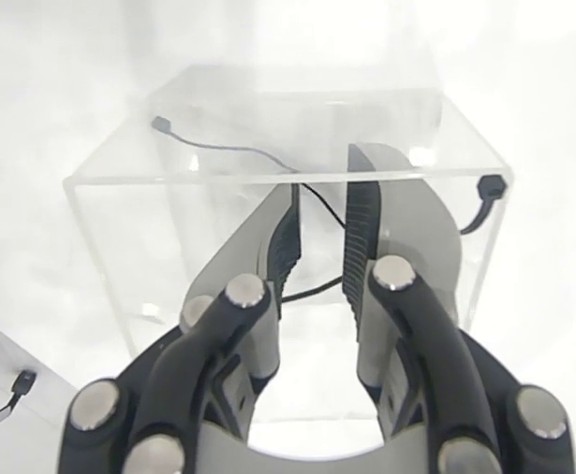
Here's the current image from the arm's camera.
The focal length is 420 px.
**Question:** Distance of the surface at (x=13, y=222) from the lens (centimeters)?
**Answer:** roughly 16.3 cm

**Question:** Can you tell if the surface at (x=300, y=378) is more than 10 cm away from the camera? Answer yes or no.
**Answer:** yes

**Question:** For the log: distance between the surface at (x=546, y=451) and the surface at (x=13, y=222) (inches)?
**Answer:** roughly 6.9 in

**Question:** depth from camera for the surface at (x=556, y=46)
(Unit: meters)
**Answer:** roughly 0.108 m

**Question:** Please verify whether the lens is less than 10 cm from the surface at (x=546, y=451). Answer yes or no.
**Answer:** yes

